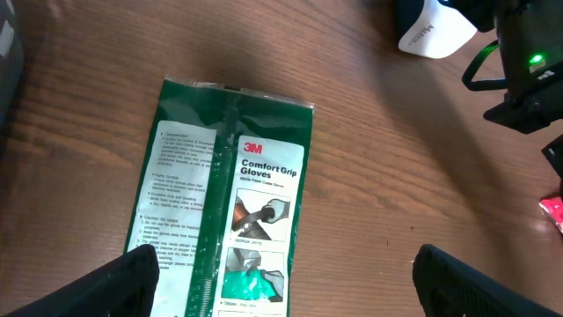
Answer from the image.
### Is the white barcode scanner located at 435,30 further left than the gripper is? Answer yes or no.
no

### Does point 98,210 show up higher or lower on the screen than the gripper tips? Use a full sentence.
Point 98,210 is higher in the photo.

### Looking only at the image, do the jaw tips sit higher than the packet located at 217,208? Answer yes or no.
No.

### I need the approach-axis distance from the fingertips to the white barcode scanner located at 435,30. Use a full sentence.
In the gripper's forward direction, the gap from the tips to the white barcode scanner located at 435,30 measures 29.5 cm.

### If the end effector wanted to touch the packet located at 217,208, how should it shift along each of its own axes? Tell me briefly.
You'd move 5.3 cm left, 6.5 cm down and 11.9 cm forward.

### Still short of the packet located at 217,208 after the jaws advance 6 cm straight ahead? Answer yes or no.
yes

